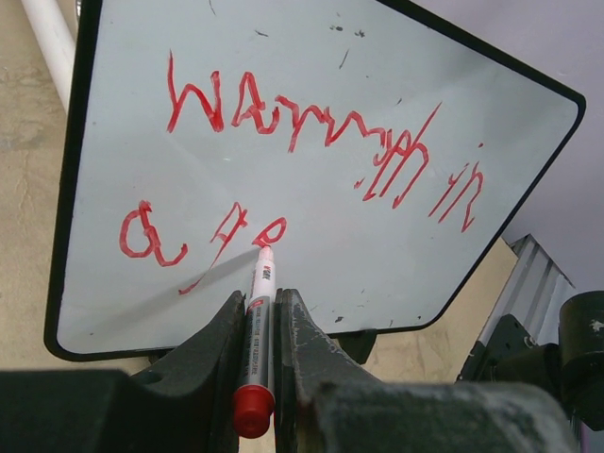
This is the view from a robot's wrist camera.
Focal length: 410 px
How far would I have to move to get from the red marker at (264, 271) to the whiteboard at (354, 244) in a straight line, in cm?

9.9

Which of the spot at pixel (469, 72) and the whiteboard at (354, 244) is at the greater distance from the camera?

whiteboard at (354, 244)

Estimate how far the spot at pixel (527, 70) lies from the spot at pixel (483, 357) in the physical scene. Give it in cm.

29.4

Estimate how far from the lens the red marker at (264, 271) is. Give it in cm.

16.4

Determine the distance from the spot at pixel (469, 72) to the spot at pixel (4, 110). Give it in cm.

30.2

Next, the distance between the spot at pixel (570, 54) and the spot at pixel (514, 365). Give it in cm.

38.2

